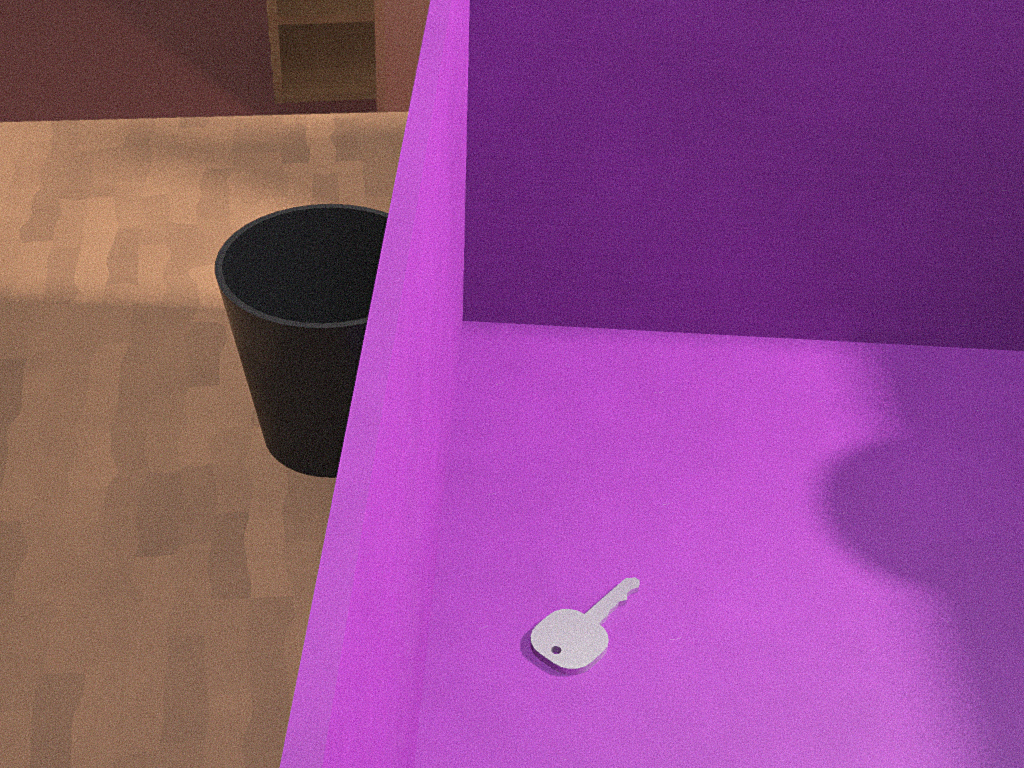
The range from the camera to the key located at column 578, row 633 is 54 cm.
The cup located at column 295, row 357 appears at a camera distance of 56 cm.
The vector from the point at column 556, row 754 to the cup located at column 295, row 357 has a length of 18 cm.
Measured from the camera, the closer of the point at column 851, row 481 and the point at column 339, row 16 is the point at column 851, row 481.
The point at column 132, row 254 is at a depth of 74 cm.
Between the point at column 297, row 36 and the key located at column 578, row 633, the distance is 220 cm.
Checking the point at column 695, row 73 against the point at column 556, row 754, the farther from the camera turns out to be the point at column 695, row 73.
